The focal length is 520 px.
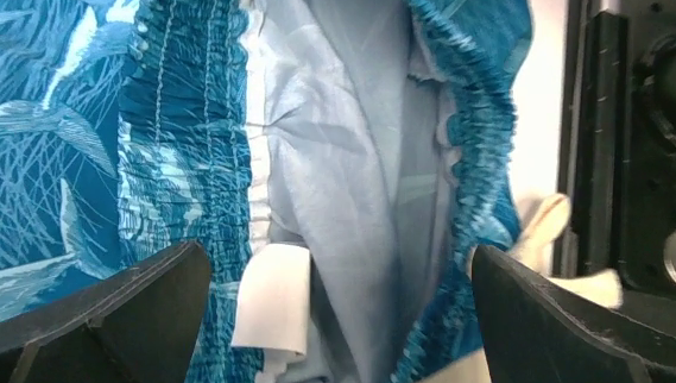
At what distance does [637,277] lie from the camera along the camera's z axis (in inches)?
8.54

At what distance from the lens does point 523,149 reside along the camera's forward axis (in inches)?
9.23

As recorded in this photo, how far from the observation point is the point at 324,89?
191 mm

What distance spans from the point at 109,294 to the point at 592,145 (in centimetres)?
21.6

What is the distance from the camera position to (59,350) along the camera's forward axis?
0.08 meters

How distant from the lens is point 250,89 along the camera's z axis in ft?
0.66

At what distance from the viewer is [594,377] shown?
0.07 meters

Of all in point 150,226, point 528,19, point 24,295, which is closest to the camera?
point 24,295

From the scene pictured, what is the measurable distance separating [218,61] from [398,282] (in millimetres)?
106

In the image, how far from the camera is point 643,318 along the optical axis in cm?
21.5

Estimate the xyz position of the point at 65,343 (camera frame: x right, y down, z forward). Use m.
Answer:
(-0.042, 0.023, 0.081)

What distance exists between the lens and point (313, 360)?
166mm

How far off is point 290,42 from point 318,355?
11.5cm

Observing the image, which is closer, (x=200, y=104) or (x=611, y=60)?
(x=200, y=104)

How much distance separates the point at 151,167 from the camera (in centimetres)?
18.3

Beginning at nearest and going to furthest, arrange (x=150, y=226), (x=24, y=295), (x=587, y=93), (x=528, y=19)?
(x=24, y=295) → (x=150, y=226) → (x=528, y=19) → (x=587, y=93)

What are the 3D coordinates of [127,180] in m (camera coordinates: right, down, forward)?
(-0.072, -0.004, 0.180)

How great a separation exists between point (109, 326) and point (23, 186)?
0.333 feet

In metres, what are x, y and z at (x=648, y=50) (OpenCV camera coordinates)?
(0.155, -0.070, 0.251)

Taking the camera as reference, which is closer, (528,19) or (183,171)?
(183,171)

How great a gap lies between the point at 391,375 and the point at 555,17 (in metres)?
0.20

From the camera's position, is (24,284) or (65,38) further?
(65,38)

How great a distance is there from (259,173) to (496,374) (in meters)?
0.11
